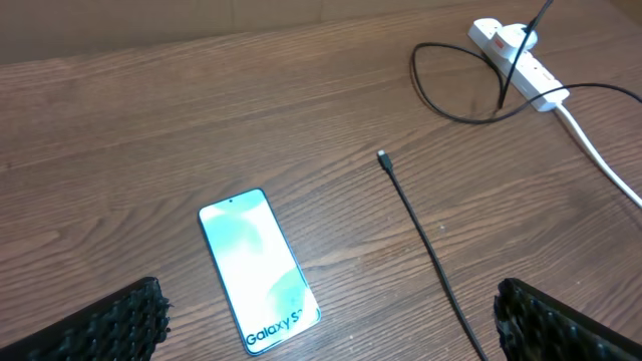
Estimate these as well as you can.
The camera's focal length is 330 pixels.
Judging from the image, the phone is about 0.157 m long.
